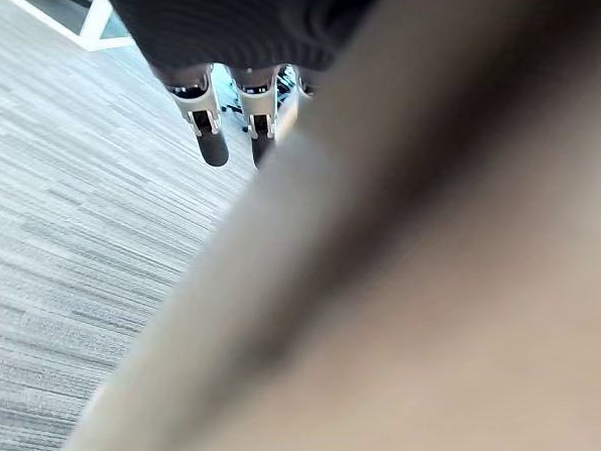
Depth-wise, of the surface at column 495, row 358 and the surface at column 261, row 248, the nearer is the surface at column 495, row 358.
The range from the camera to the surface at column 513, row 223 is 3 in.
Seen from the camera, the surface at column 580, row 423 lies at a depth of 4 in.
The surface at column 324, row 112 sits 3 in from the camera.
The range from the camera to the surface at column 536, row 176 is 3 in.
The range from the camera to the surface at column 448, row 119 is 3 in.
